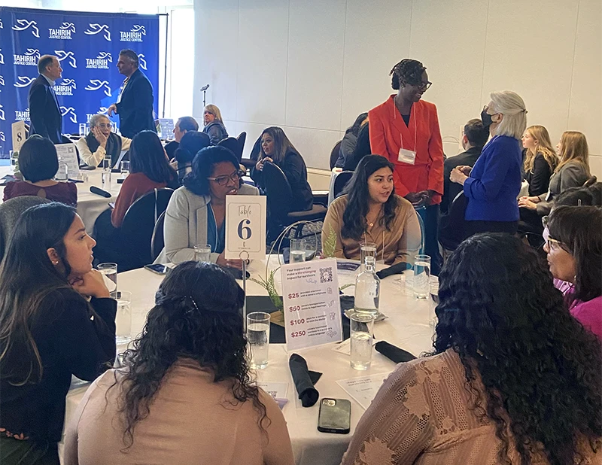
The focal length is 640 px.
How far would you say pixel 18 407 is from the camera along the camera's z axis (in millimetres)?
1622

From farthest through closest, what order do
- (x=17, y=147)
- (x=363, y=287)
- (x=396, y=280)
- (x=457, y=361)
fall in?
1. (x=17, y=147)
2. (x=396, y=280)
3. (x=363, y=287)
4. (x=457, y=361)

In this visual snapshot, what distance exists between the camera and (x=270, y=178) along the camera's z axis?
4.87 meters

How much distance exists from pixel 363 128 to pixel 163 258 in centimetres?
184

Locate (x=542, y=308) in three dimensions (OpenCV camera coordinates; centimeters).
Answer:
(46, 15, 121)

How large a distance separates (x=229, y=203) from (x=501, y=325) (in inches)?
39.1

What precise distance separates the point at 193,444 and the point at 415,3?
20.5 feet

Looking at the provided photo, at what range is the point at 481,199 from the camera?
396 centimetres

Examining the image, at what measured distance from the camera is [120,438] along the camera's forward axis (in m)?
1.19

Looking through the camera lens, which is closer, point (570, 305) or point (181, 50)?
point (570, 305)

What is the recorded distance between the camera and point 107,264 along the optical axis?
91.4 inches

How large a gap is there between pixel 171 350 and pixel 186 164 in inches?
150

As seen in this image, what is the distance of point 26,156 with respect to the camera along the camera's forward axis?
133 inches

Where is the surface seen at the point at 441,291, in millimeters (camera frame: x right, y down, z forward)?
(292, 123, 1323)

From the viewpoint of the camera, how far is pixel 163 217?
309 centimetres

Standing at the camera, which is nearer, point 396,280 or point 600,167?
point 396,280

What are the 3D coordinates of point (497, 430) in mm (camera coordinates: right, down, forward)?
(353, 355, 1143)

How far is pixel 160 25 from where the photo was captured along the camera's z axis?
10.0 meters

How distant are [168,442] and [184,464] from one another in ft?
0.17

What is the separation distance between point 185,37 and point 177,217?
781cm

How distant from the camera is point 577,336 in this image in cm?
123

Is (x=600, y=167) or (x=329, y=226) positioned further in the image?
(x=600, y=167)

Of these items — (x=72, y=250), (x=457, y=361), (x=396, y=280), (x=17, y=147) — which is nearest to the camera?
(x=457, y=361)
